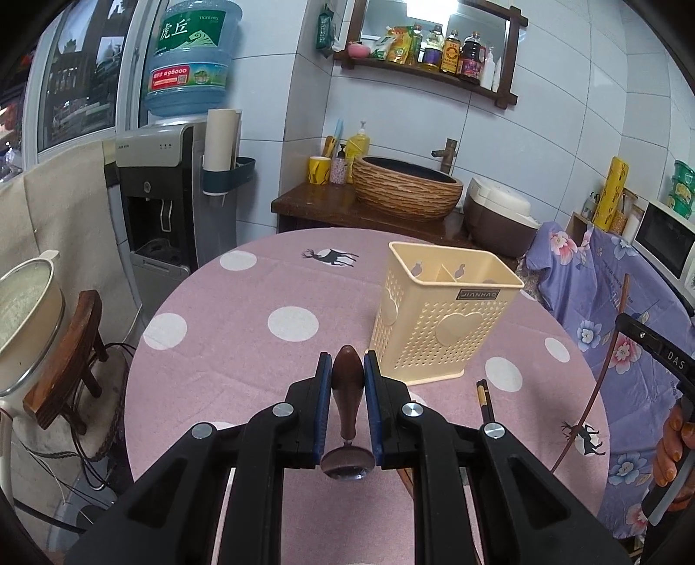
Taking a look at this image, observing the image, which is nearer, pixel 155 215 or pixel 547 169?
pixel 155 215

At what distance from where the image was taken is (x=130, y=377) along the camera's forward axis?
23.4cm

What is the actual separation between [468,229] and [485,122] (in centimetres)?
57.5

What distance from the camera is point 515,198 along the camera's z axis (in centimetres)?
60.7

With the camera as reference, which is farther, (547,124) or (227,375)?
(547,124)

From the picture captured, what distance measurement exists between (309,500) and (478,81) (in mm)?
1244

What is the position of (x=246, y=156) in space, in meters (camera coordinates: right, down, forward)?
(-0.340, -0.452, 0.764)

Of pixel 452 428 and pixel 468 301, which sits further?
pixel 468 301

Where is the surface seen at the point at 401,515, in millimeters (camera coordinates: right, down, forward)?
(50, 207, 178)

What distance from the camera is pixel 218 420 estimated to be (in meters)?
0.229

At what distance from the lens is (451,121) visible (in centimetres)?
90.5

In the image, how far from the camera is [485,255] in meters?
0.292

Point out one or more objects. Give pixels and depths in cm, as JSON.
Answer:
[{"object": "cream holder", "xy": [439, 322], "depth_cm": 24.4}, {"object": "wooden-handled spoon", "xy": [348, 391], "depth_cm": 11.5}, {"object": "tabletop", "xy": [261, 370], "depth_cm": 29.4}]

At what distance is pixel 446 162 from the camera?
0.942 meters

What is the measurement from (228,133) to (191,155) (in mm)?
114

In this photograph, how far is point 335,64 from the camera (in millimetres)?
839

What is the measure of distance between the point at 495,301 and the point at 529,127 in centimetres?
114.6

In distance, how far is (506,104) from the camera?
29.86 inches
